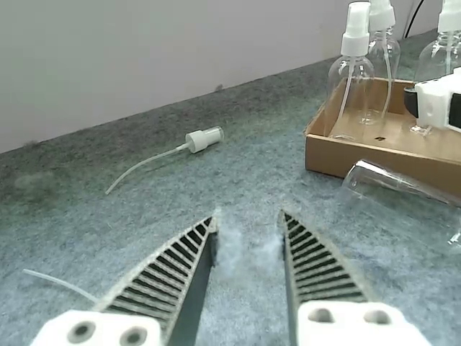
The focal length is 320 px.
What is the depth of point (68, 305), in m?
0.234
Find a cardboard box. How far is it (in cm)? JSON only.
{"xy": [429, 158], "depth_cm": 26.1}
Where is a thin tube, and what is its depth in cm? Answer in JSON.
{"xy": [32, 273], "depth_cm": 25.5}
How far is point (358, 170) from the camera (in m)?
0.269
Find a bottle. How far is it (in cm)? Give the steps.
Position in the image: (351, 75)
Edge pixels: (329, 70), (373, 71)
Apparent size = sqrt((373 - 329)**2 + (71 - 70)**2) = 44 px
Physical size ~ 3.9 cm
Depth = focal length * physical size / apparent size = 320 * 3.9 / 44 = 28.4 cm
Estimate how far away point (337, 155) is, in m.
0.301
